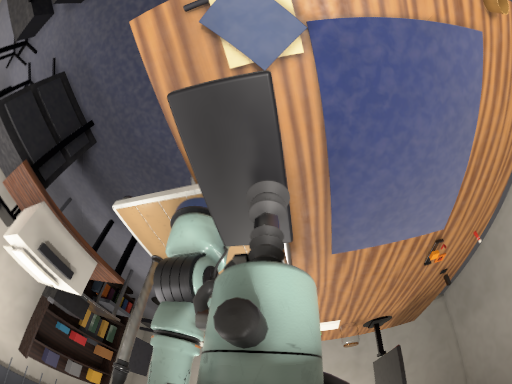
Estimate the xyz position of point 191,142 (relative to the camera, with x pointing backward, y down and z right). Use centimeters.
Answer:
(-10.6, -2.5, -3.2)

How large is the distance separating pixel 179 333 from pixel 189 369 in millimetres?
69

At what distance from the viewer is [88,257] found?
1241 mm

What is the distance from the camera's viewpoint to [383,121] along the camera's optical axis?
1.913ft

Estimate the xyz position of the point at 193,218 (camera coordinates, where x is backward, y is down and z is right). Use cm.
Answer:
(-48.5, 6.0, -14.1)

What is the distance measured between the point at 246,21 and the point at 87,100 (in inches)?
62.42

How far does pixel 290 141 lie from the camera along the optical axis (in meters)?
0.671

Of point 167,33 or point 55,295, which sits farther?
point 55,295

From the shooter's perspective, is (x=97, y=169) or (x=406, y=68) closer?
(x=406, y=68)

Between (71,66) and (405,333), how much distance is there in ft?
19.350

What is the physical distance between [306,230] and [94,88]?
173.8 centimetres

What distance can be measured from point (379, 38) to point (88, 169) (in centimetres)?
232.8

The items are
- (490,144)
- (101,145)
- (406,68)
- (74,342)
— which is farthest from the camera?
(74,342)

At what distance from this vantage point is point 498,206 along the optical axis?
1.648 m

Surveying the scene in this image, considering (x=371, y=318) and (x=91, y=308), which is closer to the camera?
(x=371, y=318)

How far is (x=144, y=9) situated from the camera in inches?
35.99

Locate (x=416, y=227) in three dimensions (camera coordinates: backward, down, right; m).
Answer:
(-0.859, 0.170, 0.768)

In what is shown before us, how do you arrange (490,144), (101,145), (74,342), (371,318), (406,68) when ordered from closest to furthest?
(406,68)
(490,144)
(101,145)
(371,318)
(74,342)

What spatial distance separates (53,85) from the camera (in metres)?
1.002

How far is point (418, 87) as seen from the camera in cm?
49.6

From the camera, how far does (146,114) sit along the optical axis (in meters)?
1.374

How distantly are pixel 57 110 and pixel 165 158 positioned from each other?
0.968 m

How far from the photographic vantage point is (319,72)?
1.704 feet
